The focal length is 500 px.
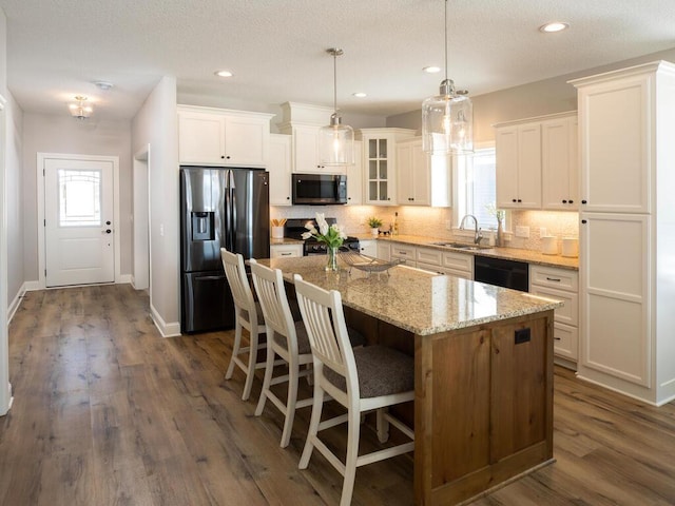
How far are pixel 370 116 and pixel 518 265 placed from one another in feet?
11.8

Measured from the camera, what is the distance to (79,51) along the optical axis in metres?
4.02

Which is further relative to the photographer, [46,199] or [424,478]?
[46,199]

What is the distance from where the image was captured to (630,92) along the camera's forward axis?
3.38m

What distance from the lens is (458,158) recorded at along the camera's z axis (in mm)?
5820

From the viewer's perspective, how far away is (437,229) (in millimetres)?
6301

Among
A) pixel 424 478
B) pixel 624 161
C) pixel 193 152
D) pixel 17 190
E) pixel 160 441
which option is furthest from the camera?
pixel 17 190

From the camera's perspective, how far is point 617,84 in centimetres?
345

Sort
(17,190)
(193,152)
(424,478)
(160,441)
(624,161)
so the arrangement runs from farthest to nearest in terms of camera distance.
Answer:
(17,190) > (193,152) > (624,161) > (160,441) > (424,478)

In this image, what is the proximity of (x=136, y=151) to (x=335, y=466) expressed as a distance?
5886mm

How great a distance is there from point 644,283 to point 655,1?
1.76 m

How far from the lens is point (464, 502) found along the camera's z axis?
2.25m

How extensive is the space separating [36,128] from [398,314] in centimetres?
699

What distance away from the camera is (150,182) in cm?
570

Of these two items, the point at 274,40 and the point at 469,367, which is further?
the point at 274,40

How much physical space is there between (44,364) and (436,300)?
11.4 feet

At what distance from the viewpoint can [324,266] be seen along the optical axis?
3807mm

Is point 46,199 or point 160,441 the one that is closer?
point 160,441

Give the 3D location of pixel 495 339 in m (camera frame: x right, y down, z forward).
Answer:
(0.73, 0.40, 2.31)

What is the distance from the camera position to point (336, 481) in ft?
8.06

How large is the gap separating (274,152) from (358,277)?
312 centimetres

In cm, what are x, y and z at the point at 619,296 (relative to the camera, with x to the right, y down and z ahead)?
(198, 31, 352)

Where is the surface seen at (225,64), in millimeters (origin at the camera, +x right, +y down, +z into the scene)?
(-988, -1657, 4410)
